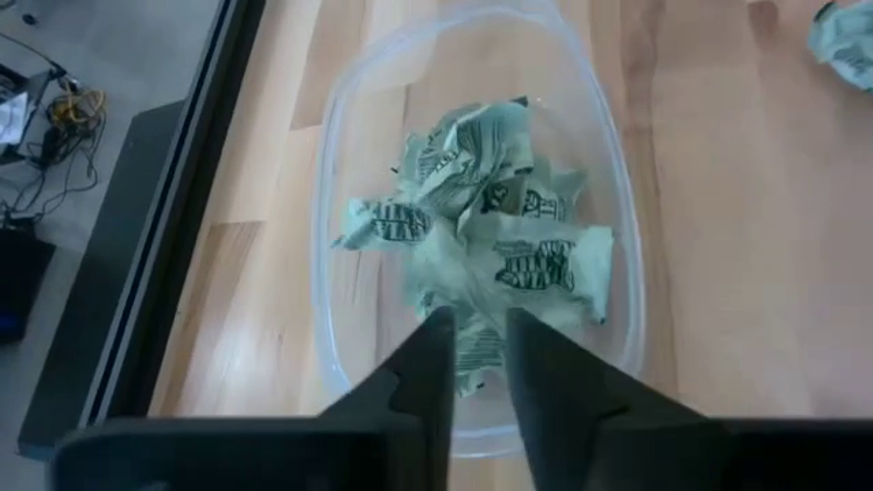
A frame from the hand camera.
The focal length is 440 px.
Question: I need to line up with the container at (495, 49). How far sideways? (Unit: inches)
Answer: 0.6 in right

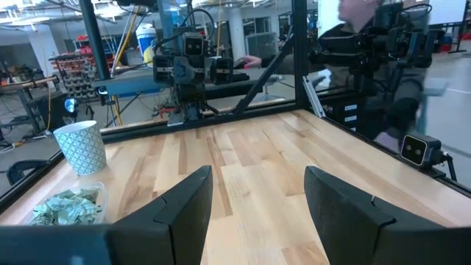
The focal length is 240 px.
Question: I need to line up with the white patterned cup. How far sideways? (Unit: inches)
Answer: 11.6 in left

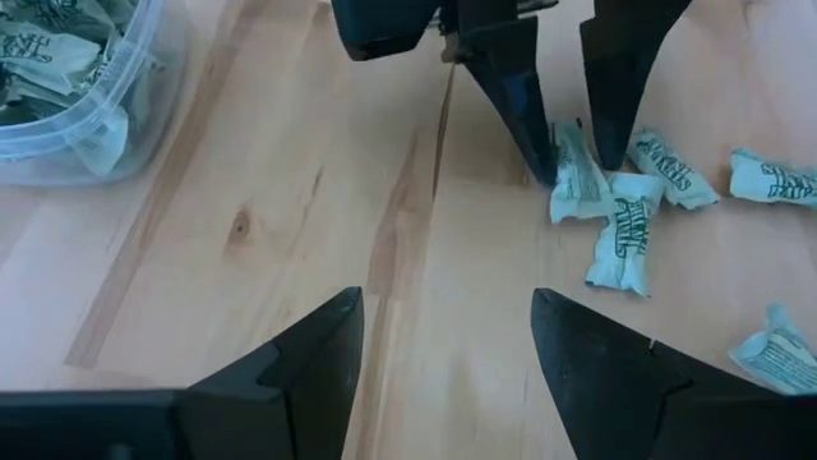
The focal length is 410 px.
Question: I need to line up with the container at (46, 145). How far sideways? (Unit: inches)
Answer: 5.7 in left

